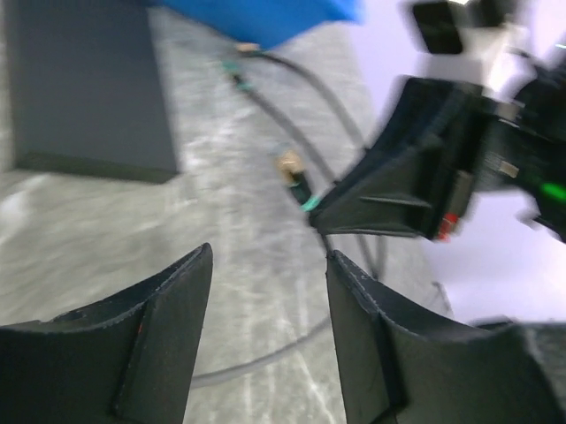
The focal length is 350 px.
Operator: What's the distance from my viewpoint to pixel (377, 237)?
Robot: 0.563 m
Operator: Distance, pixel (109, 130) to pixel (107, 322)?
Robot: 0.177 m
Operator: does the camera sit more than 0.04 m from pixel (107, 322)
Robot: yes
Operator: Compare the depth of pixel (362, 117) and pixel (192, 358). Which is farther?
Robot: pixel (362, 117)
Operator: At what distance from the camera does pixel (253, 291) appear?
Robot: 0.307 m
